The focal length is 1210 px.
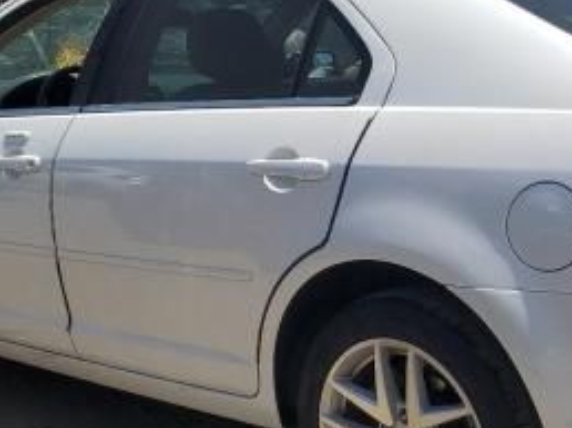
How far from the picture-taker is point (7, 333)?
13.6ft

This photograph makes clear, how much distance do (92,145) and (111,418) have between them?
1.16 m

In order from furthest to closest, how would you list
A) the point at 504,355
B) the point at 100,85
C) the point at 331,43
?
the point at 100,85
the point at 331,43
the point at 504,355

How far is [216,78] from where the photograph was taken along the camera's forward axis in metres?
3.51

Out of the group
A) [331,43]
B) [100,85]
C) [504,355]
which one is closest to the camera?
[504,355]

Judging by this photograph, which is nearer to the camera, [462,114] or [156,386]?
[462,114]

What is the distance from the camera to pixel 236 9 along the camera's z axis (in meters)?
3.52

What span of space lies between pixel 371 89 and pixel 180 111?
0.69 m

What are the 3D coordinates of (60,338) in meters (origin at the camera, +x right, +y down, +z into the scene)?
(-0.70, 0.39, 3.91)

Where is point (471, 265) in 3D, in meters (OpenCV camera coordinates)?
(0.41, 0.11, 2.65)

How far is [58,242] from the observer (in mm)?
3781

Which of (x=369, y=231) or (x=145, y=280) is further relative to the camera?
(x=145, y=280)

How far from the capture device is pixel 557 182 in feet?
8.34

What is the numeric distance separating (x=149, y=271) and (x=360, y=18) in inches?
37.4

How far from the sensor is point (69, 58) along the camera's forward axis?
4.28 metres

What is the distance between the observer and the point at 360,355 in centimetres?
297

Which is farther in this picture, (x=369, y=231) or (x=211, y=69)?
(x=211, y=69)

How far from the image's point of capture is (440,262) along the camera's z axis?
271cm

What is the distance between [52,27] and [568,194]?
2.38 meters

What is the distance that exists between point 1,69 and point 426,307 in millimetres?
2296

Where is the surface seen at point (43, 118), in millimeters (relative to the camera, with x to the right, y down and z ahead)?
(-760, -300, 3938)

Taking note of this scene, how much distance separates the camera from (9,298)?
4074 millimetres

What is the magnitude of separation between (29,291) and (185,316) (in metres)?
0.76
